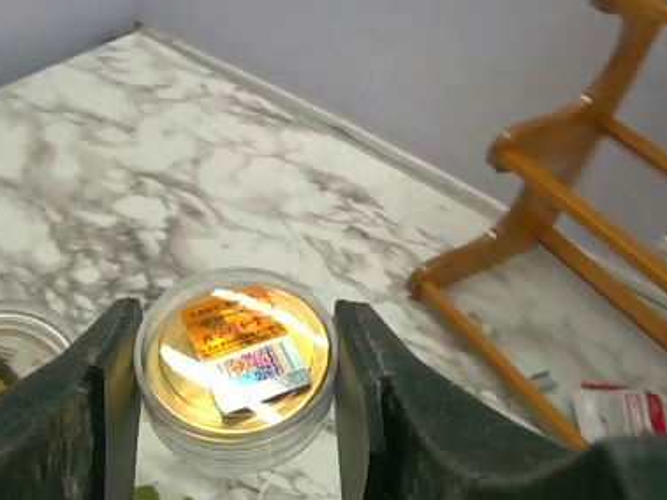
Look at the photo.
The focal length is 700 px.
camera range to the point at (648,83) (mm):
635
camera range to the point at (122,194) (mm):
670
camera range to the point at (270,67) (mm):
868
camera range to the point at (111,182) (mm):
680
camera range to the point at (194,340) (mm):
135
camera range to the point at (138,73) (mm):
835
